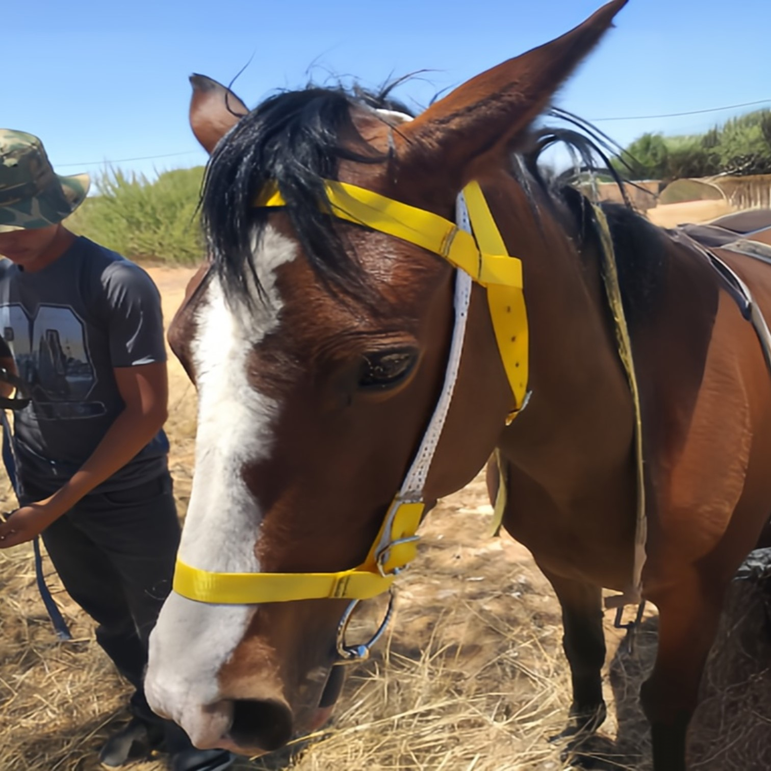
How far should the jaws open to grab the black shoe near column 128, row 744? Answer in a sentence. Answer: I'd estimate 0.12 meters.
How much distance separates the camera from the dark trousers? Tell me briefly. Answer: 3.41 meters, roughly.
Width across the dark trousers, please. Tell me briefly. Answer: Maybe 0.39 meters.
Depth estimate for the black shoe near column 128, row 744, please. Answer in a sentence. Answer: I'd estimate 3.69 meters.
